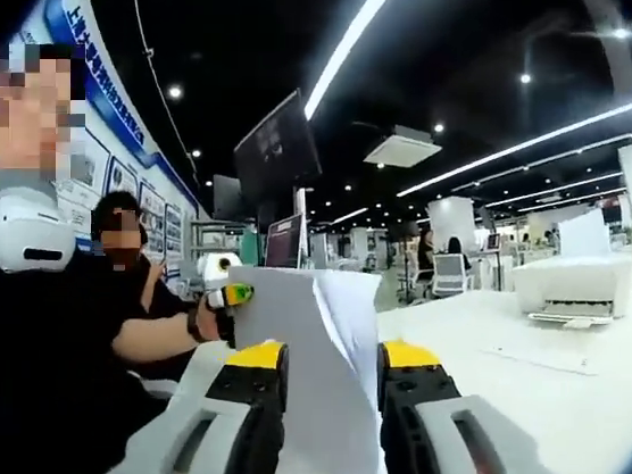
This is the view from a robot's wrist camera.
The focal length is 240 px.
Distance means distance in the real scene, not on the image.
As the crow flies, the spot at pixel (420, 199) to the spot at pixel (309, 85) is 14ft.
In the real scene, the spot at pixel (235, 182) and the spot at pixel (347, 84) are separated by 6ft, point to point.
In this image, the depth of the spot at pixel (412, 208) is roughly 18ft.
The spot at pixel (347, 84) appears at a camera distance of 8ft.
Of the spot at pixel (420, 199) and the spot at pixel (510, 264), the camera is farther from the spot at pixel (420, 199).
